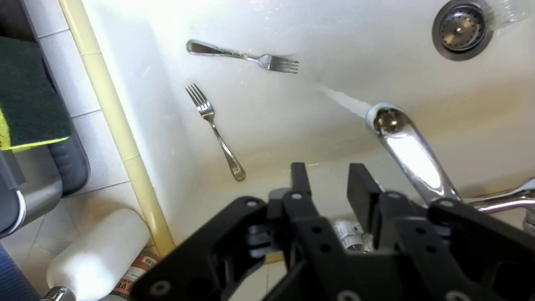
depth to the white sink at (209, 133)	61.4 centimeters
